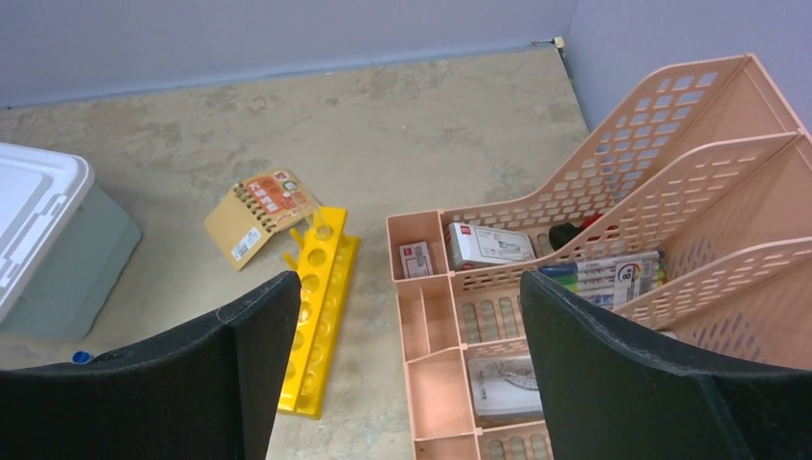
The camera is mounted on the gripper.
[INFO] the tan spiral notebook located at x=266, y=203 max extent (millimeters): 145
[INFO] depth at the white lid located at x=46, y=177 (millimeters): 460
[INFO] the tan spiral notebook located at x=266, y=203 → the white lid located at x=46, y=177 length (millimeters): 240
